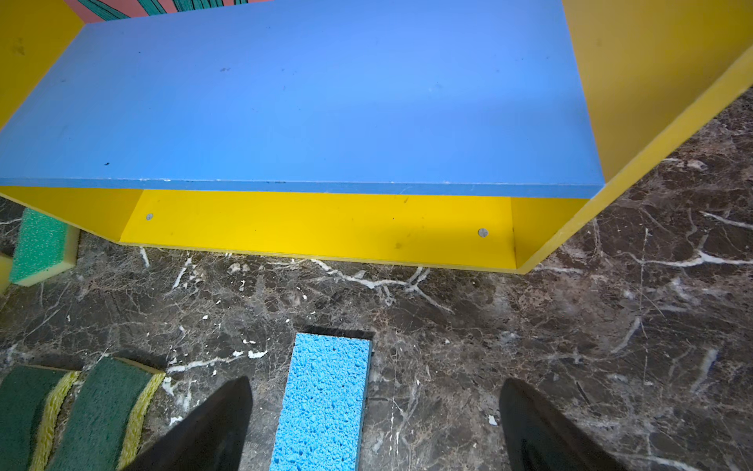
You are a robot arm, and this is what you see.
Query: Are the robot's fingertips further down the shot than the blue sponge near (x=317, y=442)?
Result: no
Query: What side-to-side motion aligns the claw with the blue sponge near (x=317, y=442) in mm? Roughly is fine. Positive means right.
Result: -47
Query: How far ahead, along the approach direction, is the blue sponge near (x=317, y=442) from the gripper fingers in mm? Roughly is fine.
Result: 72
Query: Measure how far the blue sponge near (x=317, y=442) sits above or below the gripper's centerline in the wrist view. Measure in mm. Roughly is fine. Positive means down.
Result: 161
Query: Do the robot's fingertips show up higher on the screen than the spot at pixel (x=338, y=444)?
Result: yes
